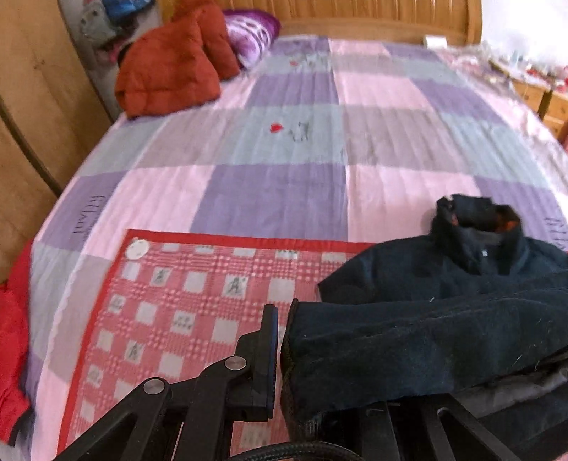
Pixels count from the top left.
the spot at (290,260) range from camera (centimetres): 35
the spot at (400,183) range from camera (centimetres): 41
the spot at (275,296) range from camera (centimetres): 32
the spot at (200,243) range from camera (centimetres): 39
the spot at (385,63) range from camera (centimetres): 68
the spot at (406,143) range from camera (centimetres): 46
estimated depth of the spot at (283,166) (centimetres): 46
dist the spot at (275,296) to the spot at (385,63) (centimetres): 98
